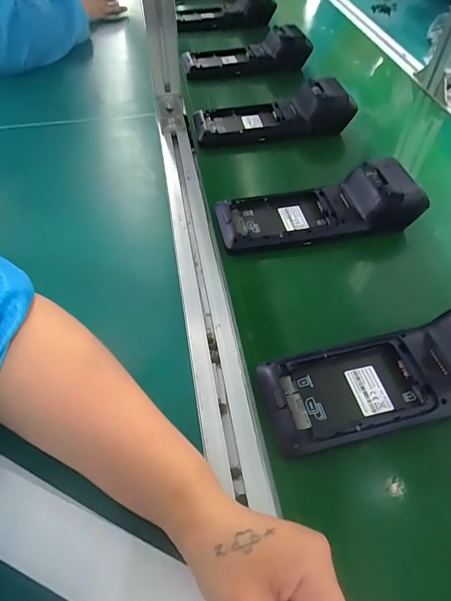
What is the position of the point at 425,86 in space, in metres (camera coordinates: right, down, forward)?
(0.303, -0.325, 0.591)

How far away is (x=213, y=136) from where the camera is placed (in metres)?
0.524

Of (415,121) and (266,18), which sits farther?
(266,18)

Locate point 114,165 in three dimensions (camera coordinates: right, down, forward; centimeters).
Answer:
(-15.1, -18.4, 53.3)

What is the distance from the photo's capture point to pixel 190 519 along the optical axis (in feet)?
0.716

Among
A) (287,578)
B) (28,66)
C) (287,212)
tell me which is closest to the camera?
(287,578)

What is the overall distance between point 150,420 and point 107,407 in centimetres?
3.0

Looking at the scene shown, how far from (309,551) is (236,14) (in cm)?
80.7

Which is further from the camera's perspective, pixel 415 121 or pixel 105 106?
pixel 415 121

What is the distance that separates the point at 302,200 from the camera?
44.5 cm

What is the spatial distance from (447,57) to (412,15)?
33.4 centimetres

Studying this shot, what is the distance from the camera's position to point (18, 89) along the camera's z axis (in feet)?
2.161

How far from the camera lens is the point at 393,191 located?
39.6cm

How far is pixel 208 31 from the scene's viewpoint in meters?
0.744

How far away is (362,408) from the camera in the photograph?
30.7 cm

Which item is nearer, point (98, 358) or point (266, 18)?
point (98, 358)

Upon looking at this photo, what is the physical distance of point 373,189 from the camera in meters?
0.409

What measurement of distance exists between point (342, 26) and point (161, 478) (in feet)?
4.334

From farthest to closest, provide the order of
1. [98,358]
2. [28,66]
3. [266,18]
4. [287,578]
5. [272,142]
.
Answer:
[266,18], [28,66], [272,142], [98,358], [287,578]

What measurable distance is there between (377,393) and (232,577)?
0.586 ft

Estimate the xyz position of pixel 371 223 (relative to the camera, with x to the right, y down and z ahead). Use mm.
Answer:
(155, -82, 415)

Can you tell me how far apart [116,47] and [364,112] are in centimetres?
58.9

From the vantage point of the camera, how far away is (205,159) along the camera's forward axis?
55.4 centimetres
